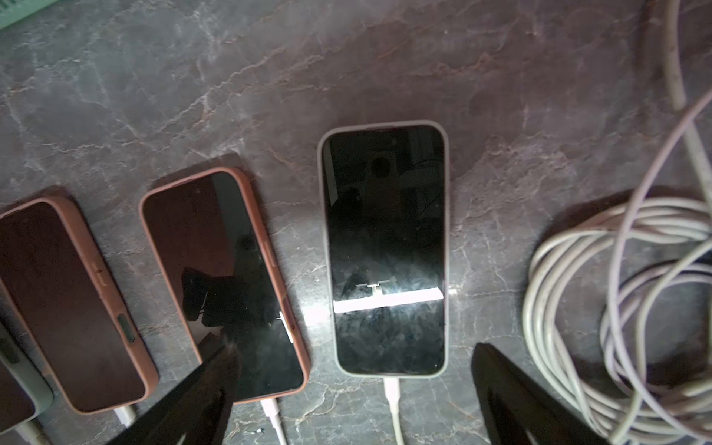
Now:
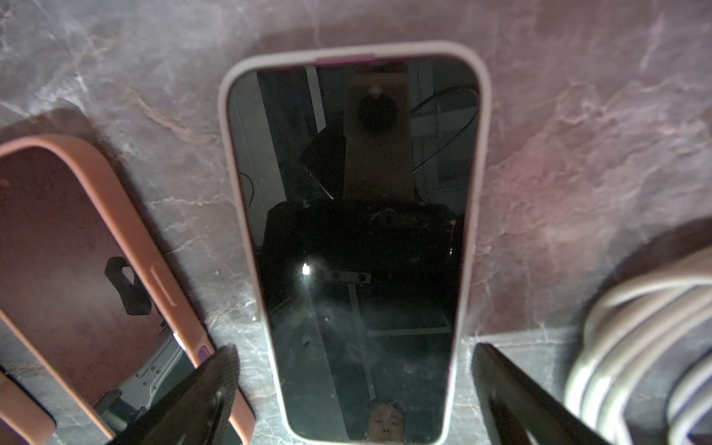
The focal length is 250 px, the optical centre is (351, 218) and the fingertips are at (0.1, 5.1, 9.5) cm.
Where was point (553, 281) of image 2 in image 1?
[503, 246]
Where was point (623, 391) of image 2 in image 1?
[551, 309]
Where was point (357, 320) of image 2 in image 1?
[386, 269]
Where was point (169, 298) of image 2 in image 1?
[272, 262]
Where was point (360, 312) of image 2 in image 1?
[387, 263]
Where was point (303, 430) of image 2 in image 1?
[348, 363]
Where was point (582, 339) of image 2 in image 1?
[529, 288]
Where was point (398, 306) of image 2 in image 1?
[411, 256]
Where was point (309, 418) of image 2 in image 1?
[352, 352]
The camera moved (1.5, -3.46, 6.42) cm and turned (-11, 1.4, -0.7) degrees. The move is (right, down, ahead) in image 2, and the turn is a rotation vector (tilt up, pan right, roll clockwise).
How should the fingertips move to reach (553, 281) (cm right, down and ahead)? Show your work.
Match in image 1: (503, 246)
Lens distortion: small
Corrected for the turn = (503, 246) rotated by (11, -1.4, 0.7) degrees = (494, 200)
Disparity in y = 200 - 281 = -81 px
Pixels from centre = 200 - 218 = -18 px
Depth = (focal length · move down - pixels from centre · move ahead) / disparity = (250 · (-3.46) - (-18) · 6.42) / (-81) = (-865 - (-115.56)) / (-81) = -749.44 / (-81) = 9.3 cm
Right of the camera = (x - centre x) · depth / focal length = (553 - 351) · 9.3 / 250 = 7.5 cm
Down from the camera = (y - centre y) · depth / focal length = (281 - 218) · 9.3 / 250 = 2.3 cm
From the fingertips = (right, down, depth) - fingertips = (7.5, 2.3, 9.3) - (0.1, 5.1, 9.5) = (7.4, -2.8, -0.2) cm
Would the fingertips close on that exact spot? no
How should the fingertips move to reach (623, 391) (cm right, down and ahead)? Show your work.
Match in image 1: (551, 309)
Lens distortion: small
Corrected for the turn = (551, 309) rotated by (11, -1.4, 0.7) degrees = (531, 259)
Disparity in y = 259 - 391 = -132 px
Pixels from centre = 259 - 218 = 41 px
Depth = (focal length · move down - pixels from centre · move ahead) / disparity = (250 · (-3.46) - 41 · 6.42) / (-132) = (-865 - 263.22) / (-132) = -1128.22 / (-132) = 8.5 cm
Right of the camera ≈ 9.3 cm
Down from the camera ≈ 5.5 cm
From the fingertips = (right, down, depth) - fingertips = (9.3, 5.5, 8.5) - (0.1, 5.1, 9.5) = (9.2, 0.4, -1.0) cm
Would the fingertips close on that exact spot? no
